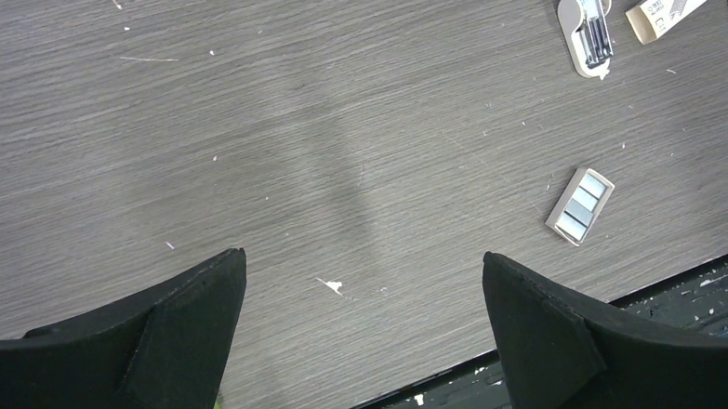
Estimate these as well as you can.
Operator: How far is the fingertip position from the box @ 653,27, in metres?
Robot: 0.322 metres
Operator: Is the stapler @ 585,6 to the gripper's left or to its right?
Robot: Right
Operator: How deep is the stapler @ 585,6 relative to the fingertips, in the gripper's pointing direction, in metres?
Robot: 0.225 metres
